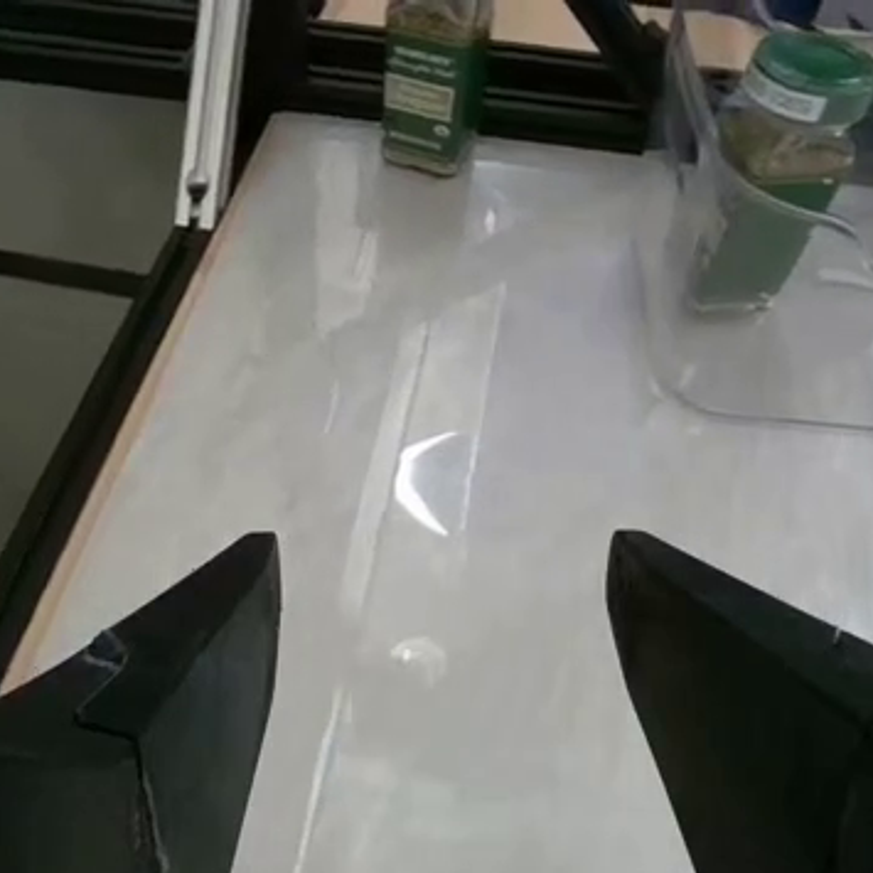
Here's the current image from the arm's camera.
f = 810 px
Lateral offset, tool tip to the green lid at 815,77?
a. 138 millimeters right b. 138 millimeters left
a
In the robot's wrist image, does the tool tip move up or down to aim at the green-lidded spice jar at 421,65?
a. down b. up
b
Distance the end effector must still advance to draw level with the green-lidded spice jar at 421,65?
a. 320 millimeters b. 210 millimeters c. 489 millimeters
a
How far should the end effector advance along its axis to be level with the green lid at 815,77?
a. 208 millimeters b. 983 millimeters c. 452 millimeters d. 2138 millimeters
a
